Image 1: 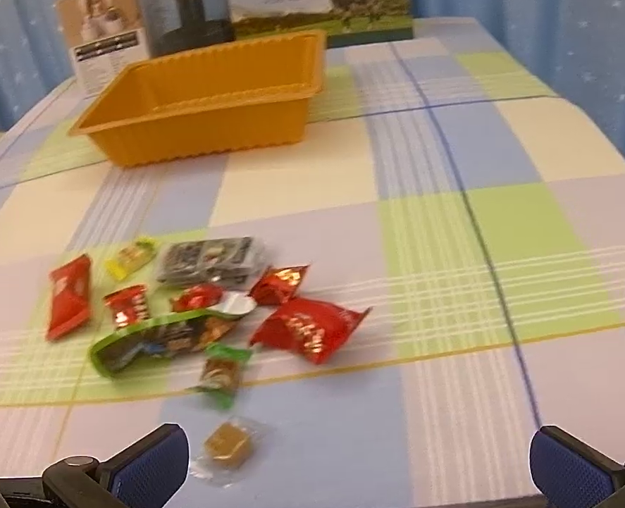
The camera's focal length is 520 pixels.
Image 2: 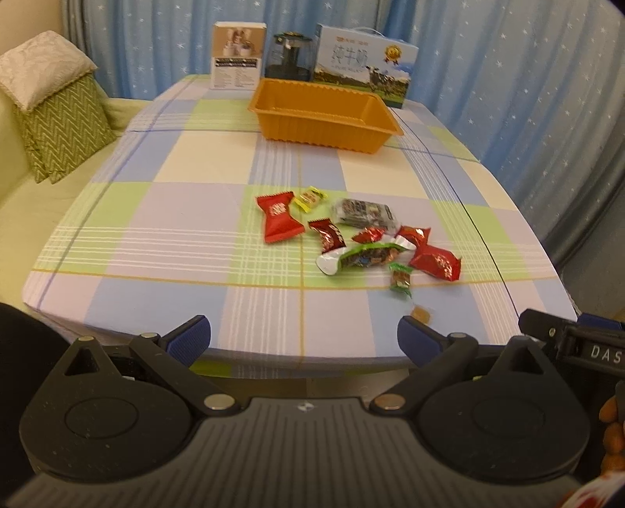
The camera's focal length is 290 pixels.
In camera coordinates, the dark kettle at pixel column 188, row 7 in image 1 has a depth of 76 cm.
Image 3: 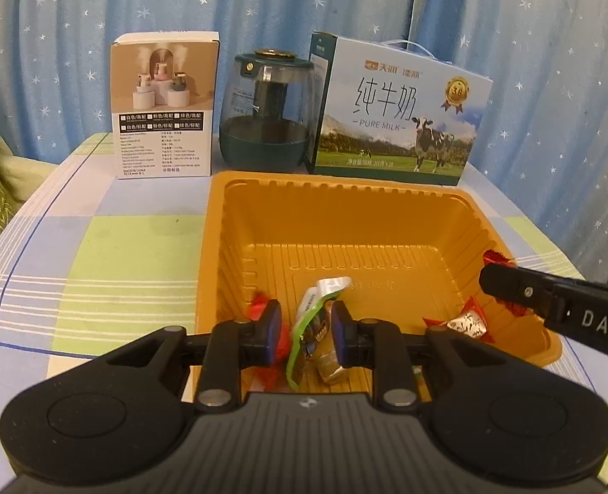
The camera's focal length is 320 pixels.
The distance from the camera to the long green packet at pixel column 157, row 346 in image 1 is 33 cm.
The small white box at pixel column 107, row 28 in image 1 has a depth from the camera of 75 cm.
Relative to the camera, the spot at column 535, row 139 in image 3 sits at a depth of 62 cm.
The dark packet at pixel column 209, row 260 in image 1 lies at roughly 38 cm from the camera.
